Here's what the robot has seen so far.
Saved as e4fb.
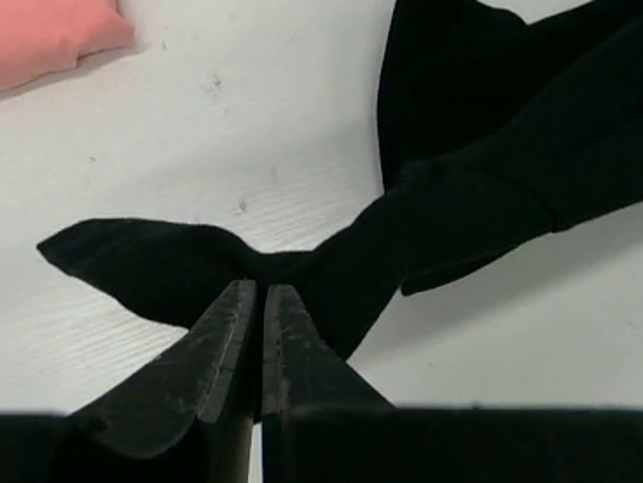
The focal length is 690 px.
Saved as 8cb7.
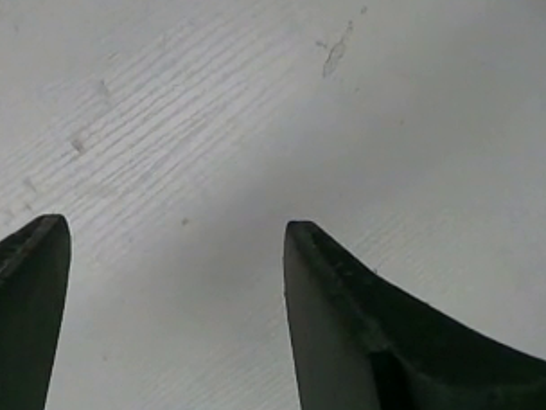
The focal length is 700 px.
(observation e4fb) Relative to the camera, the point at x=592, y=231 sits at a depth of forty-five centimetres.
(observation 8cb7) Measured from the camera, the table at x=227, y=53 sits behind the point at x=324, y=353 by twenty-two centimetres.
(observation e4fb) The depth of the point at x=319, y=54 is forty-five centimetres.
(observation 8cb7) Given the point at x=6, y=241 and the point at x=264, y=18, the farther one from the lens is the point at x=264, y=18.
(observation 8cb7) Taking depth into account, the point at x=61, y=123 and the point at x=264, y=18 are eleven centimetres apart.
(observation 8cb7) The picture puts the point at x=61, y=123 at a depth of thirty-three centimetres.
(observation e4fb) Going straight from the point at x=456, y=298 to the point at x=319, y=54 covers eighteen centimetres.
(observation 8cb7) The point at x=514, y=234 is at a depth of thirty-five centimetres.
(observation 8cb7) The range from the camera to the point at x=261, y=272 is thirty-four centimetres.
